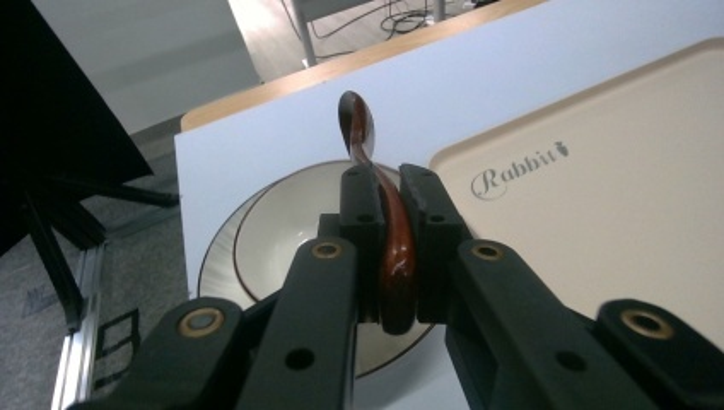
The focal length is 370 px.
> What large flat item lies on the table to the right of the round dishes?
A beige tray
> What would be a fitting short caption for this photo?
Gripper holding a spoon above tableware
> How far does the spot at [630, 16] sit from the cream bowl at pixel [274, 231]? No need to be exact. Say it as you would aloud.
Five hundred thirty-nine millimetres
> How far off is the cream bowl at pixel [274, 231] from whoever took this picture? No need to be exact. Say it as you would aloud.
Two hundred fifty-one millimetres
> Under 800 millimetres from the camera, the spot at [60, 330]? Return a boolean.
False
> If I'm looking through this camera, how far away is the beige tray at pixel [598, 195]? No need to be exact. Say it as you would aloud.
Two hundred eighty-eight millimetres
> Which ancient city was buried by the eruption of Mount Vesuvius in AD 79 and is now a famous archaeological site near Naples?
The city was Pompeii.
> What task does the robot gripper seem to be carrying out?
Moving a spoon
